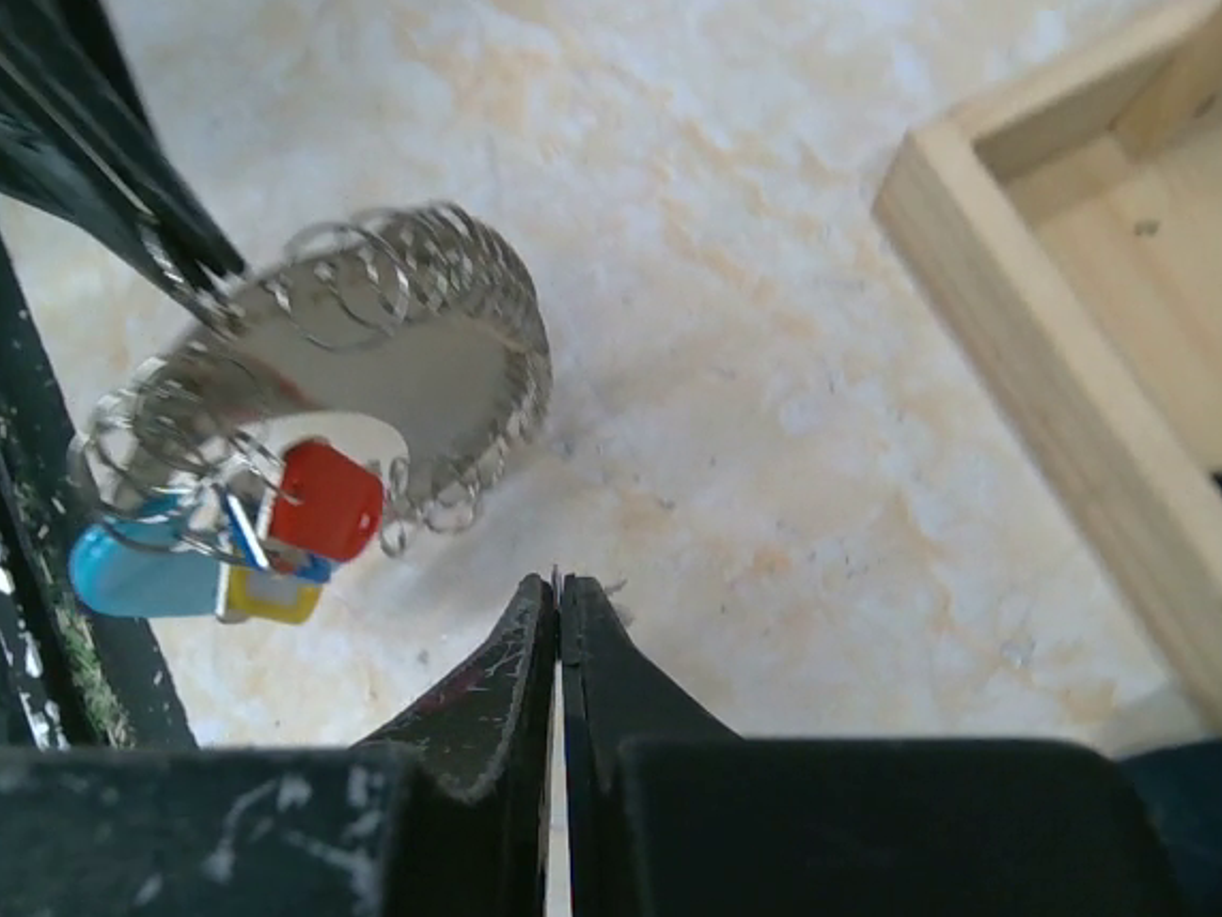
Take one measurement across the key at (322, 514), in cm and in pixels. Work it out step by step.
True size ≈ 2.2 cm
Endpoints: (308, 551), (345, 457)
Size in pixels = √((345 − 308)² + (551 − 457)²) = 101 px
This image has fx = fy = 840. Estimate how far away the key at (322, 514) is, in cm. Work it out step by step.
Depth = focal length × true size ÷ size in pixels = 840 × 2.2 ÷ 101 = 18.3 cm
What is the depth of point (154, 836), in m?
0.032
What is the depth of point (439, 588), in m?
0.298
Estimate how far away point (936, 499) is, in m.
0.292
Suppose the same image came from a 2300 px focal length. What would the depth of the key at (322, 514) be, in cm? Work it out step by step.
Depth = focal length × true size ÷ size in pixels = 2300 × 2.2 ÷ 101 = 50.1 cm
